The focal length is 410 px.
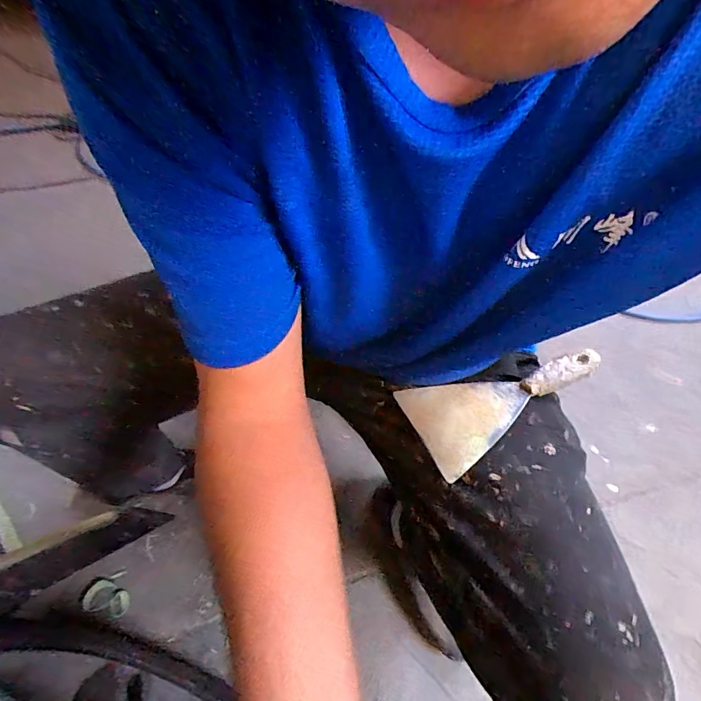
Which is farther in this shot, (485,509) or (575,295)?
(485,509)

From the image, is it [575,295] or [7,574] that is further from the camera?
[7,574]

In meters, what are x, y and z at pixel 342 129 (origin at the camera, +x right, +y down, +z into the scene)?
(-0.003, -0.098, 0.180)

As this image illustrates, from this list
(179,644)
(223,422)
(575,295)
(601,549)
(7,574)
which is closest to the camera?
(575,295)

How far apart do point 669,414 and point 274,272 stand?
0.905 metres

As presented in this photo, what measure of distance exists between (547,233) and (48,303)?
1.578 ft

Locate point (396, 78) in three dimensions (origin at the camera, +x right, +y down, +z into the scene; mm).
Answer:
(19, -113, 169)

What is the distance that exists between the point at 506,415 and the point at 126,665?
623mm

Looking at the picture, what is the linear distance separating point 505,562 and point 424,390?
0.562ft

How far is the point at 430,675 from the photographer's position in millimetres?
628

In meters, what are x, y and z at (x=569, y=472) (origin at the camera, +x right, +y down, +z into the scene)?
(0.194, 0.108, 0.361)

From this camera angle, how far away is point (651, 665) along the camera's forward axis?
0.268 metres

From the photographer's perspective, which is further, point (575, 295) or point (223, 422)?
point (223, 422)

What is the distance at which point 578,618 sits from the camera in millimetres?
282

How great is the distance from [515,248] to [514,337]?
0.244ft

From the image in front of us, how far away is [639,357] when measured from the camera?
86.4 cm

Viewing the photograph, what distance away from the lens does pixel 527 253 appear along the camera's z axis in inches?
8.06

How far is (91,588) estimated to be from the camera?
2.392ft

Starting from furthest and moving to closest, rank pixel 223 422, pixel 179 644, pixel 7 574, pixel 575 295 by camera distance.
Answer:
1. pixel 179 644
2. pixel 7 574
3. pixel 223 422
4. pixel 575 295

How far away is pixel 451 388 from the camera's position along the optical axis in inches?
16.84

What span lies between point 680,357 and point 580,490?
2.261 feet

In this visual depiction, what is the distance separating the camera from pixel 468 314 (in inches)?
10.13

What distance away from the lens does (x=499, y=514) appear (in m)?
0.340
